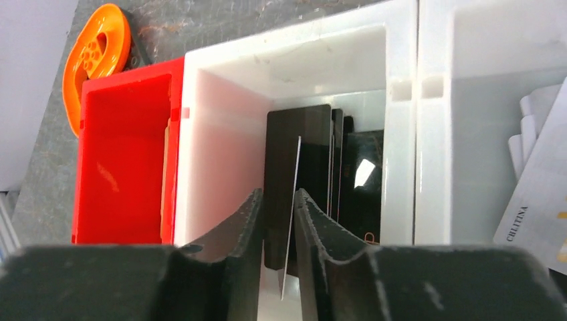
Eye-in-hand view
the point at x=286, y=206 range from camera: 19.4 cm
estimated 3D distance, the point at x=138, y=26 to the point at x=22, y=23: 25.9 cm
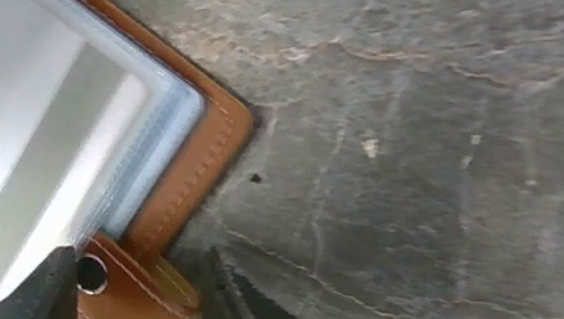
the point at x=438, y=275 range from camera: 14.5 cm
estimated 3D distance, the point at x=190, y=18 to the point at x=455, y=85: 5.9 cm
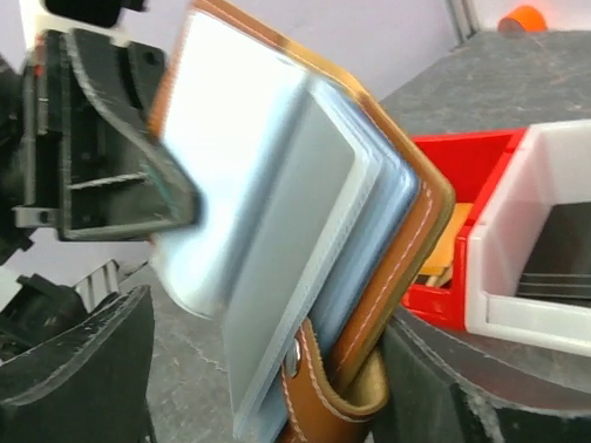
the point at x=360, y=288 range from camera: 12.1 cm
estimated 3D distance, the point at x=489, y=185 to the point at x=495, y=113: 27.2 cm
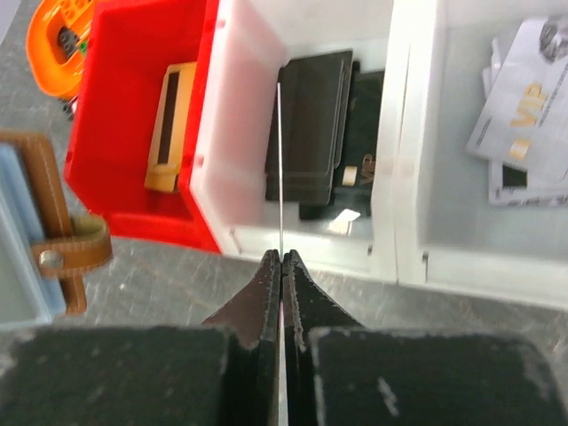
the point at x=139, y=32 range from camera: 30.2 cm
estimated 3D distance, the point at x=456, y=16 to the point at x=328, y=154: 11.7 cm
